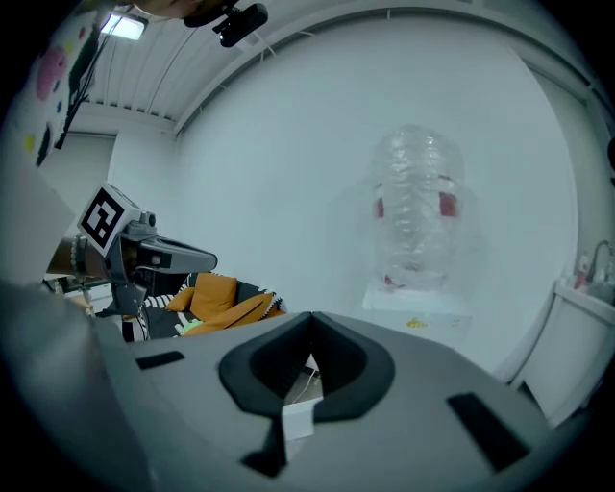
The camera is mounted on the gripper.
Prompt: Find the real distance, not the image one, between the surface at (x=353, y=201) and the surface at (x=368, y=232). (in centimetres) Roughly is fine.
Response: about 15 centimetres

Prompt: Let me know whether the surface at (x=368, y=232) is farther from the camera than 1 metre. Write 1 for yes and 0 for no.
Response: 0

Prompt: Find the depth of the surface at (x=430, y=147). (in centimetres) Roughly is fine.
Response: about 28 centimetres

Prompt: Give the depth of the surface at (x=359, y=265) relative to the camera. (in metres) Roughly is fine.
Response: about 0.62 metres

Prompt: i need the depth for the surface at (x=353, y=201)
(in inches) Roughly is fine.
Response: about 24 inches

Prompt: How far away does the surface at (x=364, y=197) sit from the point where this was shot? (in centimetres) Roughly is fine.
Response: about 59 centimetres

